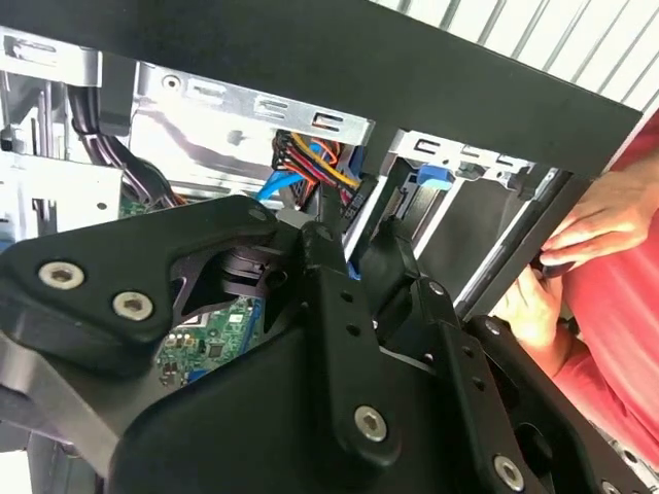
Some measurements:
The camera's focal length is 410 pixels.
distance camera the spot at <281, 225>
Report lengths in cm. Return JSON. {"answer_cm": 11.9}
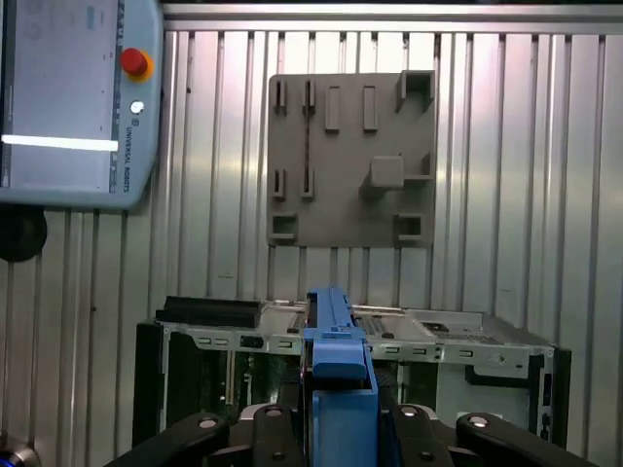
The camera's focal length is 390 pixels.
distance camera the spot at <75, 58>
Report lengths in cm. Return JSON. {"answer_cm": 47.8}
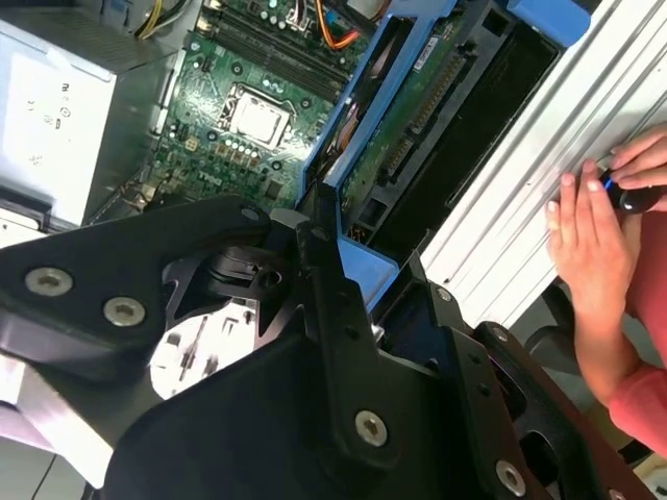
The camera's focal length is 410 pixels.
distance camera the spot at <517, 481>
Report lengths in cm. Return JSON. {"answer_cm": 7.0}
